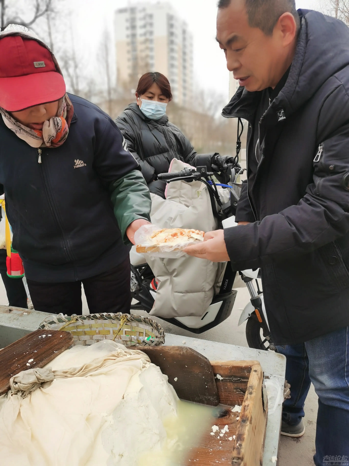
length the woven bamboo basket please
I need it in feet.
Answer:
~1.3 ft
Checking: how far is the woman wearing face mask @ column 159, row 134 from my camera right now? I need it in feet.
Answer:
~8.8 ft
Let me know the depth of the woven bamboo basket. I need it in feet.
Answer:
~4.6 ft
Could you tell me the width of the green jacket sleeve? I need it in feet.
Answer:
~0.5 ft
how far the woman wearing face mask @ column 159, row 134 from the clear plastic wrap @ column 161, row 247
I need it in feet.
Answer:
~4.7 ft
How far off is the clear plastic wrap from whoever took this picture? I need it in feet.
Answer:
~4.6 ft
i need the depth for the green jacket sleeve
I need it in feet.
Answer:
~5.0 ft
